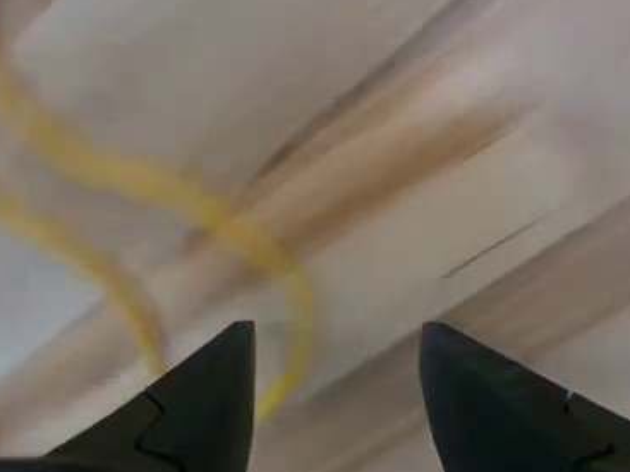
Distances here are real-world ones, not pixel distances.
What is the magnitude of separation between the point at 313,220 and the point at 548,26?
0.05 meters

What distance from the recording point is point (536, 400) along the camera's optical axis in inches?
2.87

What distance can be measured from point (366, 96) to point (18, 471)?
0.08 meters

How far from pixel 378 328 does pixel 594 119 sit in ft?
0.19

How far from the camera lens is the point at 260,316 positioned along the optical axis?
117mm

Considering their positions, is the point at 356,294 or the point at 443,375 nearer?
the point at 443,375

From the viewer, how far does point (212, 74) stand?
0.10m

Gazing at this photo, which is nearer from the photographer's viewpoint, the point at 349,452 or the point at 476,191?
the point at 476,191

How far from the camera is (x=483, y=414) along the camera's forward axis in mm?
79

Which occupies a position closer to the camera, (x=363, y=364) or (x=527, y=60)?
(x=527, y=60)

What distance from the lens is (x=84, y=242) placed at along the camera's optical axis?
11.0 centimetres

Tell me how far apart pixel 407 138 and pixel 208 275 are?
0.05 metres

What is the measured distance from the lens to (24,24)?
0.10 metres

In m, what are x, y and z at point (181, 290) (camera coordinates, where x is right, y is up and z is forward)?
(-0.028, -0.011, 0.114)

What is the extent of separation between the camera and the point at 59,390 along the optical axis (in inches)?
4.80

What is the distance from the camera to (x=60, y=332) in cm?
11.7

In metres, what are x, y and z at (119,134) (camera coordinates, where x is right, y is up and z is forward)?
(-0.037, 0.019, 0.103)

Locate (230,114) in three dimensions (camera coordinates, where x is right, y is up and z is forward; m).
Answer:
(-0.016, 0.022, 0.103)

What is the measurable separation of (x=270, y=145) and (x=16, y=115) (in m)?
0.05

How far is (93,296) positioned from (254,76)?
5.6 cm

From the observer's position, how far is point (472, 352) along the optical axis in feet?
0.30
